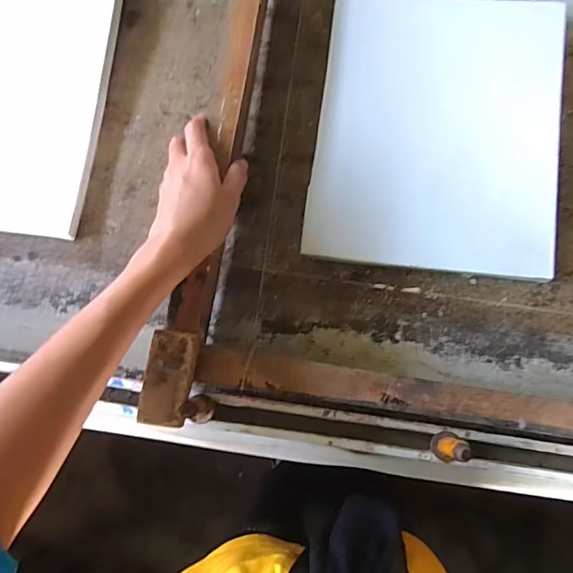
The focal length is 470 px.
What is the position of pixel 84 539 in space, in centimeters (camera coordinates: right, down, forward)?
(-54.7, 69.1, 126.7)

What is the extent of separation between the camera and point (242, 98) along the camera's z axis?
0.41 meters

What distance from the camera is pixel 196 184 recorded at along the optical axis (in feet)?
1.17

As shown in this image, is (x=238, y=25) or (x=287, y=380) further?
(x=238, y=25)

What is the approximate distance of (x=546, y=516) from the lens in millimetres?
1050

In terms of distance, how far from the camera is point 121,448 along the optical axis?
119.4 cm

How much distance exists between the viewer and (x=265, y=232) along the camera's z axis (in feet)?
1.39

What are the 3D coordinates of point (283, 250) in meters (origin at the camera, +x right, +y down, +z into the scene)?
(-0.001, -0.031, 0.421)

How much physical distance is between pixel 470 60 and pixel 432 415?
336 millimetres

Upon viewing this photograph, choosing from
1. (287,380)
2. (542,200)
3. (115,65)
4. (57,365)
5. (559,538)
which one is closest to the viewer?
(57,365)

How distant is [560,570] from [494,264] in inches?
42.18

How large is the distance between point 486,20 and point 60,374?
19.02 inches

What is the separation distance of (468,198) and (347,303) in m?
0.14

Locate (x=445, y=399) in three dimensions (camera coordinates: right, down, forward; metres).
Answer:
(0.120, 0.086, 0.344)

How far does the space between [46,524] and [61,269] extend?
3.793 ft

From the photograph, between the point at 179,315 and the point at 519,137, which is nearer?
the point at 179,315

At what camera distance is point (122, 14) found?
474 millimetres

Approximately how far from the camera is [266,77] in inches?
18.35

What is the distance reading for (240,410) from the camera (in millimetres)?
363

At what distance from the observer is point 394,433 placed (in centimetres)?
36.2

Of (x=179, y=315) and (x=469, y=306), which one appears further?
(x=469, y=306)

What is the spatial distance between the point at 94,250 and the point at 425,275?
0.970 ft

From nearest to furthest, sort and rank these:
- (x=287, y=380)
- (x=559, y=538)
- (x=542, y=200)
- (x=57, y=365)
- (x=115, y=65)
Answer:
(x=57, y=365) < (x=287, y=380) < (x=542, y=200) < (x=115, y=65) < (x=559, y=538)
